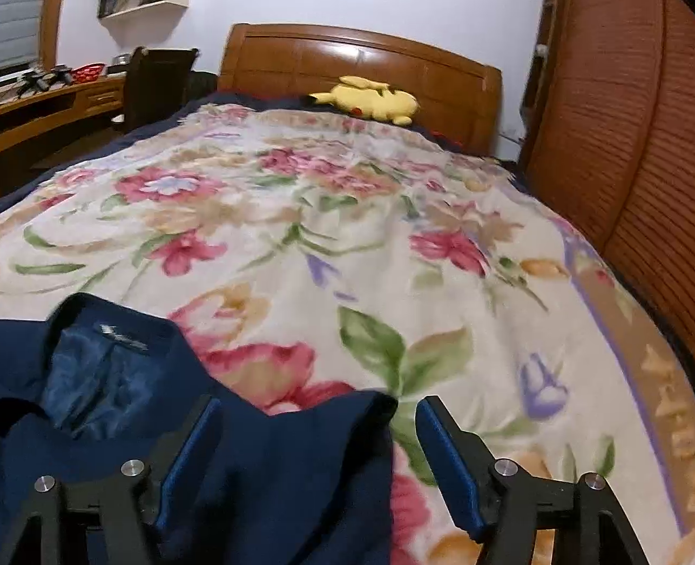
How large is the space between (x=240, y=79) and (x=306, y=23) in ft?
1.468

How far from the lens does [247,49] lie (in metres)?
1.343

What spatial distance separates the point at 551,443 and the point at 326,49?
1.697 m

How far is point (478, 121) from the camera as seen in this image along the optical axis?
1398 millimetres

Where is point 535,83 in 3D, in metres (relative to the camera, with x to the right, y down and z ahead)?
(0.944, -0.991, 1.244)

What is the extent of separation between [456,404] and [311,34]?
5.614ft

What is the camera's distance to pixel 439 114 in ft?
4.608

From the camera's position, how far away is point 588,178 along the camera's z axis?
811 millimetres

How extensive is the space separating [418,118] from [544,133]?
0.590 metres

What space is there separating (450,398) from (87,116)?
1.697 m

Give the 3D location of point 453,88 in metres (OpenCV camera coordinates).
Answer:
(0.521, -0.928, 1.352)

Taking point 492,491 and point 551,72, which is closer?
point 492,491

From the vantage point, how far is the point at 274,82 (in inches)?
55.16

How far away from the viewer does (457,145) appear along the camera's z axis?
4.543 feet

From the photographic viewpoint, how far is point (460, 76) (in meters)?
1.328

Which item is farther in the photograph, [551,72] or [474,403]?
[551,72]

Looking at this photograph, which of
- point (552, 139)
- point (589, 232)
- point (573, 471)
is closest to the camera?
point (573, 471)

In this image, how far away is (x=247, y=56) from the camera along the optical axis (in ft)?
4.459

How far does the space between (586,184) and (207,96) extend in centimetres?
156.0

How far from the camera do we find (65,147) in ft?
3.225

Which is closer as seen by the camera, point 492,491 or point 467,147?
point 492,491

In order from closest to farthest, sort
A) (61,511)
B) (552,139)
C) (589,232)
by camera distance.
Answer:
(61,511), (589,232), (552,139)

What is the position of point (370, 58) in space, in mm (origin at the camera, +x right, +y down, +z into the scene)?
(133, -1068, 1335)
